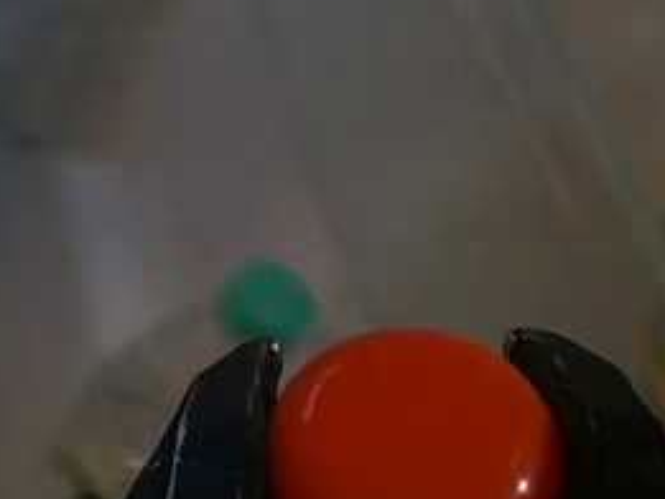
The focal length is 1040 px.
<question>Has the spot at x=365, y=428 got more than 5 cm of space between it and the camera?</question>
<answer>Yes</answer>
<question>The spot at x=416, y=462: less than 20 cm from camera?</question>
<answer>Yes</answer>
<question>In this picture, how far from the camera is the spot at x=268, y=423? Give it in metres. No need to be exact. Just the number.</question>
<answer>0.09</answer>
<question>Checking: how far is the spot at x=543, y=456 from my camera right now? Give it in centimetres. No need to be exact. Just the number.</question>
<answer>9</answer>
